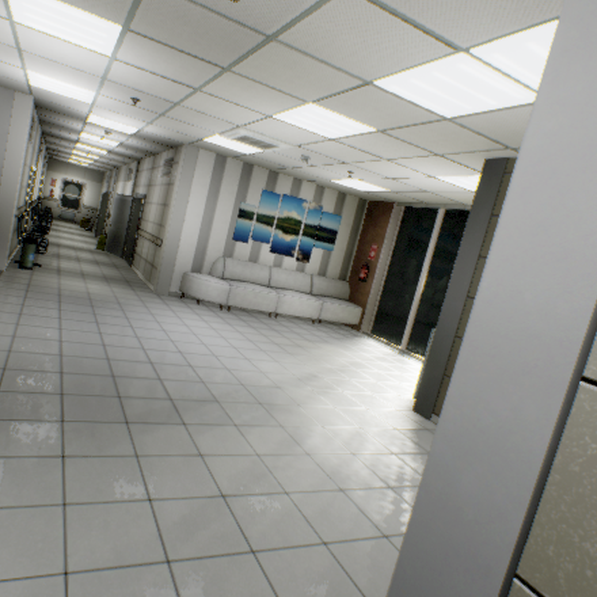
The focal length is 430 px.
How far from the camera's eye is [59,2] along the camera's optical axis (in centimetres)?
341

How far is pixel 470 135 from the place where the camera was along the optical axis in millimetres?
4793

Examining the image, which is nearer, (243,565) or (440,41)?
(243,565)

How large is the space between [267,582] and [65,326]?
4462 millimetres

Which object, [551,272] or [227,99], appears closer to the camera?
[551,272]

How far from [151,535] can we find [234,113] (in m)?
5.12

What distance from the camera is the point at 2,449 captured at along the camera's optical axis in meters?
2.69

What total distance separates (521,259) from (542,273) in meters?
0.07

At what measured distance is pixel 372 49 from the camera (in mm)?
3275

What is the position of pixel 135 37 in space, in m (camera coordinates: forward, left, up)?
(3.84, 1.54, 2.45)

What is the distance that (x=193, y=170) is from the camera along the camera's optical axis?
909 cm

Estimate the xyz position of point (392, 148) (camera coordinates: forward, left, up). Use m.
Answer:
(5.95, -1.22, 2.02)

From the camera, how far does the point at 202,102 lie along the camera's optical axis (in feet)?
18.2

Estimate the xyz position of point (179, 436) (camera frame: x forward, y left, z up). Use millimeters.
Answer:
(3542, 1000, -1138)

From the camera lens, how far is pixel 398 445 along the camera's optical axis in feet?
15.3

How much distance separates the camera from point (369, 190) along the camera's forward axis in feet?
32.4

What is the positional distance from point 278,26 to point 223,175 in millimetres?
6550

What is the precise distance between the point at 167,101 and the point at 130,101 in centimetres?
82

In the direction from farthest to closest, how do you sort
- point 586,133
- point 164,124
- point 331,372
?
point 164,124 → point 331,372 → point 586,133

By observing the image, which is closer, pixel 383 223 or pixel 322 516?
pixel 322 516

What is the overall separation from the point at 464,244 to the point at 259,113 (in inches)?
121

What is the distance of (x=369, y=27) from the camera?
2.97m

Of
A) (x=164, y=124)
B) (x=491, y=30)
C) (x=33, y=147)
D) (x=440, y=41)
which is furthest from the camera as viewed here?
(x=33, y=147)
